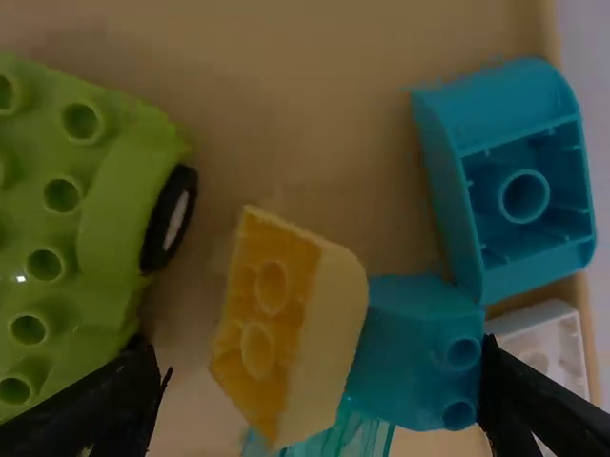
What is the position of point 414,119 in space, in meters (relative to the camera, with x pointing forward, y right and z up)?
(0.102, 0.028, 0.031)

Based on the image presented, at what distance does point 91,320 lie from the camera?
0.282 ft

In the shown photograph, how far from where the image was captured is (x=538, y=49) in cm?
10.1

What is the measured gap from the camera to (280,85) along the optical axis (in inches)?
3.87

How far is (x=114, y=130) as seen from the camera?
3.08 inches

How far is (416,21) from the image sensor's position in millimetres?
98

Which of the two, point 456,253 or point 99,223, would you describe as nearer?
point 99,223

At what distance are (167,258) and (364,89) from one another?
0.223 ft

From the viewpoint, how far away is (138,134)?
79mm

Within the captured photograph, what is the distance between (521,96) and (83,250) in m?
0.107

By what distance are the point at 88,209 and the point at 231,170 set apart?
0.121 feet

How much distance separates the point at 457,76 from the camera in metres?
0.102

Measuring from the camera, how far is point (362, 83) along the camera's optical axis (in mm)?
100

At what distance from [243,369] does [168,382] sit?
0.038m

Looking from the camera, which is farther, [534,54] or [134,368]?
[534,54]

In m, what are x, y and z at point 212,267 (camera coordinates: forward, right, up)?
(0.108, -0.029, -0.010)

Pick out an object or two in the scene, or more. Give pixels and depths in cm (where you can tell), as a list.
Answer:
- teal block [416, 357]: 9.0 cm
- yellow sloped block [287, 328]
